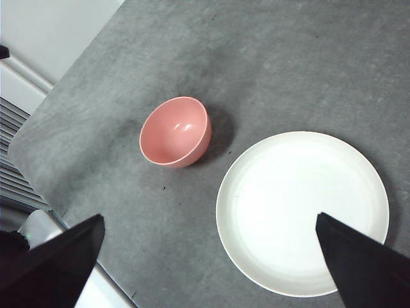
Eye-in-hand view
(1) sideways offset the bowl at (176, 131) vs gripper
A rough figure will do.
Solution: left: 58 millimeters
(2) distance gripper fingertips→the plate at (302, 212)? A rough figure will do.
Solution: 270 millimeters
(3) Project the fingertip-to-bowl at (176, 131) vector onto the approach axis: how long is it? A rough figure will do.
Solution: 371 millimeters
